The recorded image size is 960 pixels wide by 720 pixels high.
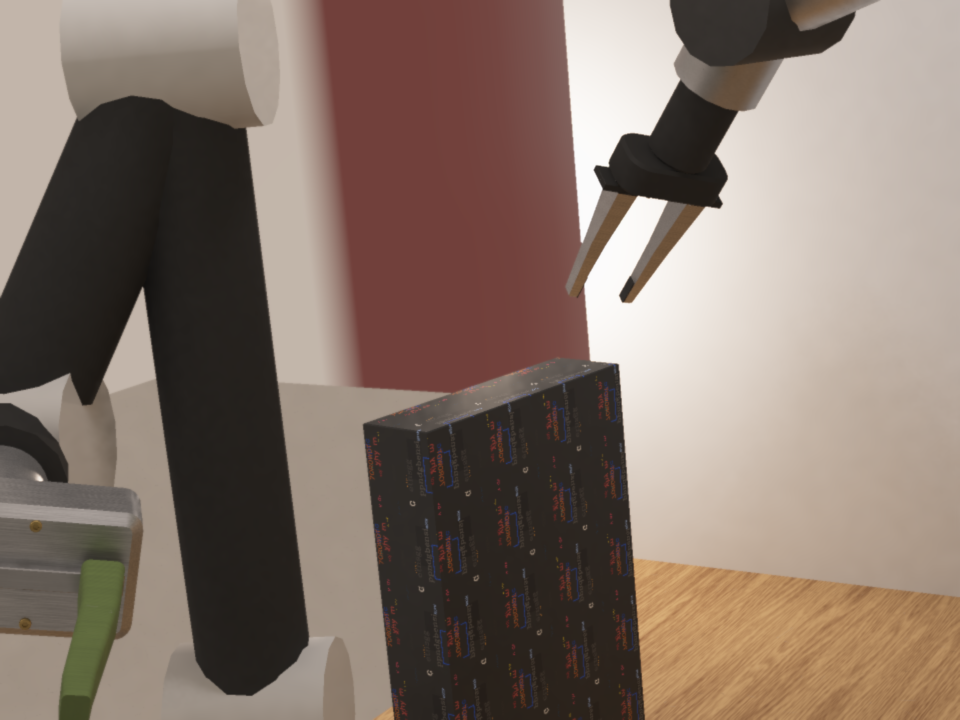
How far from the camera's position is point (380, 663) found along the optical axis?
3.86 m

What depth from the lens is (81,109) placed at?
81.9 centimetres

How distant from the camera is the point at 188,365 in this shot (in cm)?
84.9

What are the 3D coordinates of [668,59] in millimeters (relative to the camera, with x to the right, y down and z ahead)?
(170, -270, 1513)

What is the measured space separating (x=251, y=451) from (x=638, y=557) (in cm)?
84.6

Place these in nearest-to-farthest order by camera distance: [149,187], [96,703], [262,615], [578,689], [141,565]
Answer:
[149,187] < [262,615] < [578,689] < [96,703] < [141,565]

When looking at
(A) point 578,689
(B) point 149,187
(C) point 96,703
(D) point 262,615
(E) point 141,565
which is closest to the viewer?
(B) point 149,187

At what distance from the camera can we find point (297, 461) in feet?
18.62

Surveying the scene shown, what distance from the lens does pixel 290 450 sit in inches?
229.44

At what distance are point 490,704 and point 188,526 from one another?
0.952 feet

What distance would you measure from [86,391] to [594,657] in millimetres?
463

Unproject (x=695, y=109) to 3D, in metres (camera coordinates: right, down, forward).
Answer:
(0.147, -0.171, 1.146)

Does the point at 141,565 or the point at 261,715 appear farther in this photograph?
the point at 141,565

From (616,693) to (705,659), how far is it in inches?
9.08

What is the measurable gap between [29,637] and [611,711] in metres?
3.33

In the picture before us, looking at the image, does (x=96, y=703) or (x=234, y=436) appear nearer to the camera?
(x=234, y=436)

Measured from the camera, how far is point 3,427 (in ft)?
2.55

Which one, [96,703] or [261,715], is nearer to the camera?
[261,715]

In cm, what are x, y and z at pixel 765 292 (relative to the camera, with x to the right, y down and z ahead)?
(25.7, -6.1, 151.3)

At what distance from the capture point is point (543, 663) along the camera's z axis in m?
1.12

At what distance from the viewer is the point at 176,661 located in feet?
2.99

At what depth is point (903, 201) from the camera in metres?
1.43

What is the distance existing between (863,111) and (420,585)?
0.63m
